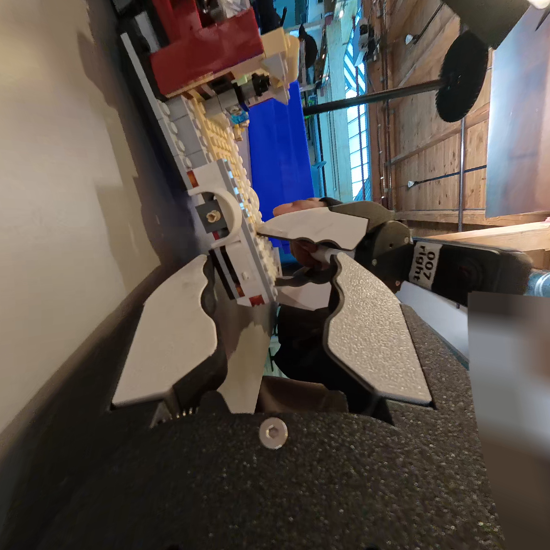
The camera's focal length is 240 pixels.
* **depth offset the spot at pixel 315,346 relative to the spot at pixel 130,369 (inches):** 13.4
* **sensor-to-spot at pixel 252,85 distance (inches):** 4.9
* **the spot at pixel 499,274 camera range (inches):** 5.7
* **the spot at pixel 446,189 or the spot at pixel 9,215 farther away:** spot at pixel 446,189
* **the spot at pixel 499,274 ↔ the spot at pixel 130,369 distance (inches):** 7.8
